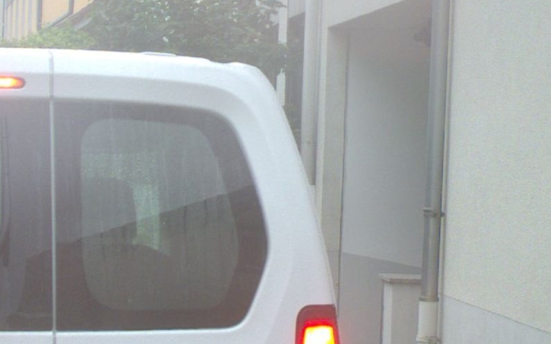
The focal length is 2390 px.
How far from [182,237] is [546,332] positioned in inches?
247

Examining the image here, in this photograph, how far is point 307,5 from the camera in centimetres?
2250

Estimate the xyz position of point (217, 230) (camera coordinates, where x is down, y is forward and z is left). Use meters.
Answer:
(0.14, 5.60, 0.14)

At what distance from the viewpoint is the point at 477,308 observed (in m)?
13.4

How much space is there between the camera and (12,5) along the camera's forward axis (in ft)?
240

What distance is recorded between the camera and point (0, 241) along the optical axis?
5.45 meters

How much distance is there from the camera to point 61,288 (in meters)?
5.54

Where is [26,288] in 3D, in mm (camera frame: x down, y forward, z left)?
(268, 5525, 577)

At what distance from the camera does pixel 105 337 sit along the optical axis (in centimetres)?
552

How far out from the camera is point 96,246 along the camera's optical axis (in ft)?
18.3

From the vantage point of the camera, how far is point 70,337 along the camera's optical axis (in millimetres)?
5502

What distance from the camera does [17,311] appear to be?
5.46 metres

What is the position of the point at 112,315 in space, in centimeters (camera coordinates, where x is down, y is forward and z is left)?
(33, 555, 38)
